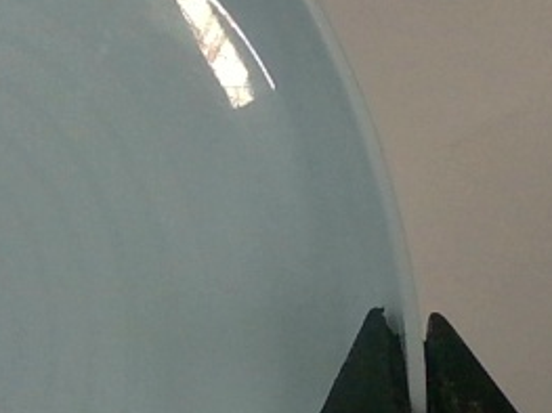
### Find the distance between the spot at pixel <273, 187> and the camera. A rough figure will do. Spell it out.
eleven centimetres

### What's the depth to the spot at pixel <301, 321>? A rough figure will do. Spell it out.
eleven centimetres

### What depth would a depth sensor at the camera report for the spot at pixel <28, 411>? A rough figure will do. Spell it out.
thirteen centimetres

